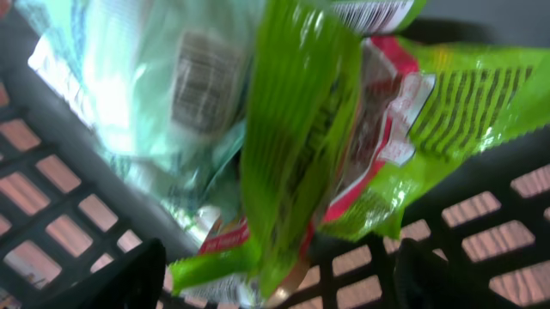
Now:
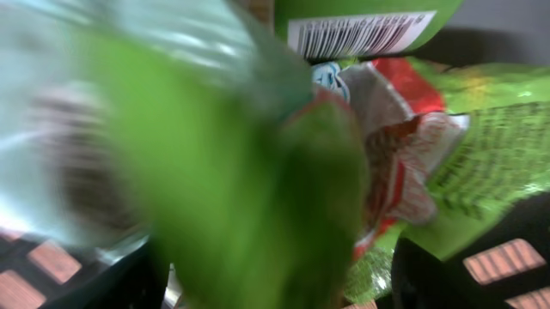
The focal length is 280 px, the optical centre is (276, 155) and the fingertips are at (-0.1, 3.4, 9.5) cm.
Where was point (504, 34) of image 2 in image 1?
[477, 25]
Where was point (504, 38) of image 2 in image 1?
[478, 28]
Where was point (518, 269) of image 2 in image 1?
[480, 214]
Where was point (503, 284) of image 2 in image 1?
[467, 226]
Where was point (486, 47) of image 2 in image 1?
[464, 35]
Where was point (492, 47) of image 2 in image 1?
[468, 35]
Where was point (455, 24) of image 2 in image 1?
[438, 16]
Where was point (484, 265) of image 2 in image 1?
[457, 211]
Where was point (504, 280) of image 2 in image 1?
[467, 223]
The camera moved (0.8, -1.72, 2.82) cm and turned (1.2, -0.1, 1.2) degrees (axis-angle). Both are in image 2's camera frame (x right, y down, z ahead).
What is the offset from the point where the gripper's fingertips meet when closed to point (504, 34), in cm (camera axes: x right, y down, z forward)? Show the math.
Same point in image 1: (477, 25)
Lens distortion: small
With the camera's turn undone = (477, 25) rotated by (-1.2, 0.1, -1.2) degrees = (473, 28)
Shift in x = 473 - 504 = -31 px
Pixels from centre = 473 - 276 = 197 px
Depth = (focal length * move right - pixels from centre * move ahead) / shift = (280 * 0.8 - 197 * 2.82) / (-31) = (224 - 555.54) / (-31) = -331.54 / (-31) = 10.7 cm
Right of the camera = (x - centre x) * depth / focal length = (504 - 276) * 10.7 / 280 = 8.7 cm
Down from the camera = (y - centre y) * depth / focal length = (34 - 155) * 10.7 / 280 = -4.6 cm
From the fingertips = (right, down, depth) - fingertips = (8.7, -4.6, 10.7) - (-0.1, 3.4, 9.5) = (8.8, -8.0, 1.2) cm
Between the fingers? no
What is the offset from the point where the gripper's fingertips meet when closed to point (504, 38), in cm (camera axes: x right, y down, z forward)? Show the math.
Same point in image 1: (478, 28)
Lens distortion: small
With the camera's turn undone = (478, 28) rotated by (-1.2, 0.1, -1.2) degrees = (474, 31)
Shift in x = 474 - 504 = -30 px
Pixels from centre = 474 - 276 = 198 px
Depth = (focal length * move right - pixels from centre * move ahead) / shift = (280 * 0.8 - 198 * 2.82) / (-30) = (224 - 558.36) / (-30) = -334.36 / (-30) = 11.1 cm
Right of the camera ~ 9.2 cm
Down from the camera ~ -4.7 cm
From the fingertips = (right, down, depth) - fingertips = (9.2, -4.7, 11.1) - (-0.1, 3.4, 9.5) = (9.3, -8.1, 1.6) cm
Between the fingers? no
